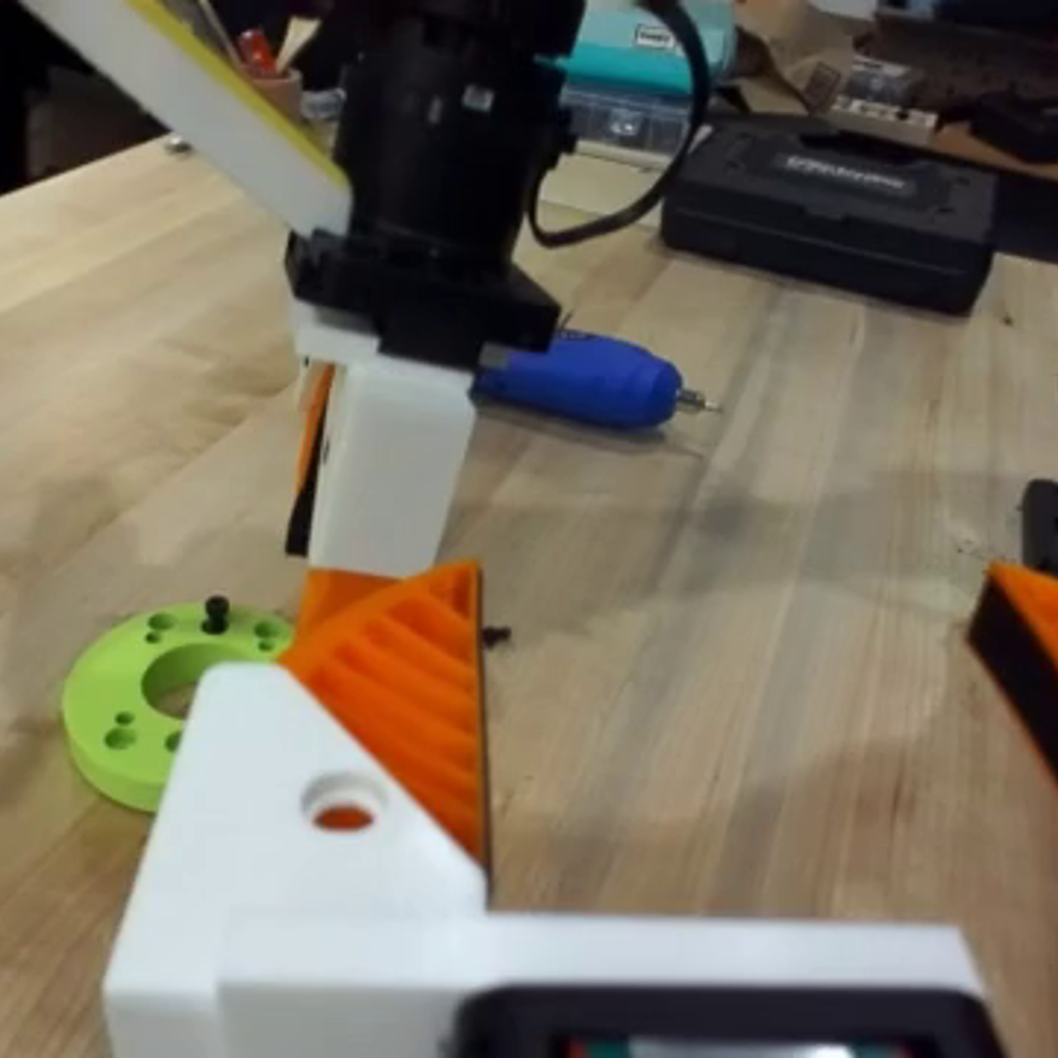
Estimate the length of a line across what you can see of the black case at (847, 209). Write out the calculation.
Physical size: about 22.9 cm
Edges: (685, 170), (990, 245)
Size in pixels = sqrt((990 - 685)^2 + (245 - 170)^2) = 314 px
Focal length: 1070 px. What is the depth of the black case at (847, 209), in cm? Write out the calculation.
Distance = focal length * physical size / size in pixels = 1070 * 22.9 / 314 = 78.0 cm
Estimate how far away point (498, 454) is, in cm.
56.4
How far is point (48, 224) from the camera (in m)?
0.749
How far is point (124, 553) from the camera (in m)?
0.460
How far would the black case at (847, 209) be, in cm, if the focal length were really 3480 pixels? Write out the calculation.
Distance = focal length * physical size / size in pixels = 3480 * 22.9 / 314 = 253.8 cm
